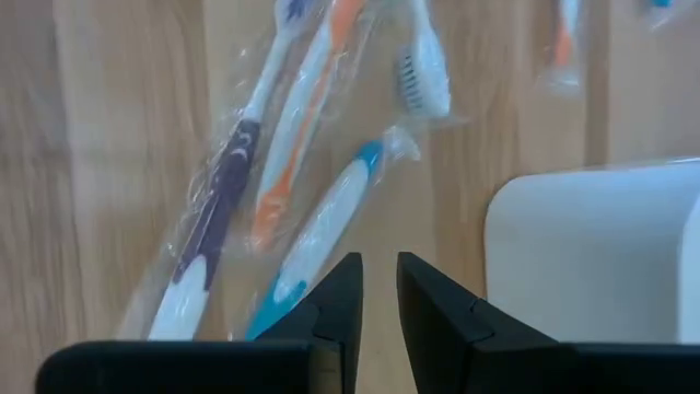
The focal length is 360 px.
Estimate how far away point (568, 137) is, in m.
0.175
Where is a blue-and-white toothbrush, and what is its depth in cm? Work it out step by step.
Location: (319, 235)
Edges: (301, 232), (332, 251)
Size in pixels = √((332 − 301)² + (251 − 232)²) = 36 px
Real size ≈ 1.4 cm
Distance from the camera = focal length × real size ÷ size in pixels = 360 × 1.4 ÷ 36 = 14.0 cm
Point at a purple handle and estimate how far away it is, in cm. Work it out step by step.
Location: (232, 171)
Edges: (201, 254), (248, 120)
Size in pixels = √((248 − 201)² + (254 − 120)²) = 142 px
Real size ≈ 5.1 cm
Distance from the camera = focal length × real size ÷ size in pixels = 360 × 5.1 ÷ 142 = 12.9 cm
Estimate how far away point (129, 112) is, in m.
0.116
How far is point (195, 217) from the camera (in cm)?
12.5
